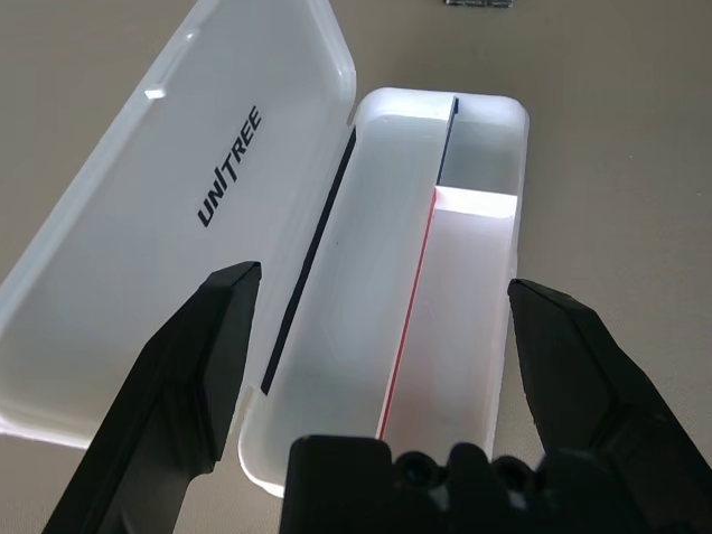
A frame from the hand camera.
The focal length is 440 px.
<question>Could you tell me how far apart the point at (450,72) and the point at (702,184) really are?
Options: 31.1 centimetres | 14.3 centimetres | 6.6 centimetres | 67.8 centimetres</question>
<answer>14.3 centimetres</answer>
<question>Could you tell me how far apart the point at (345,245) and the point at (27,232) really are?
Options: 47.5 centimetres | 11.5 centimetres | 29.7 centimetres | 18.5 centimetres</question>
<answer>18.5 centimetres</answer>
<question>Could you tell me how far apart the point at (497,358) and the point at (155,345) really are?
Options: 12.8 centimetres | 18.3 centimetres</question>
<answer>12.8 centimetres</answer>
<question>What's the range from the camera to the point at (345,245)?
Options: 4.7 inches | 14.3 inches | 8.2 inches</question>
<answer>8.2 inches</answer>
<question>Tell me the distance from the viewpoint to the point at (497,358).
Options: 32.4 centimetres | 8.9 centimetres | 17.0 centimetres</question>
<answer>17.0 centimetres</answer>
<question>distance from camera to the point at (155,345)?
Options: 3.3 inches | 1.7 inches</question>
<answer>3.3 inches</answer>
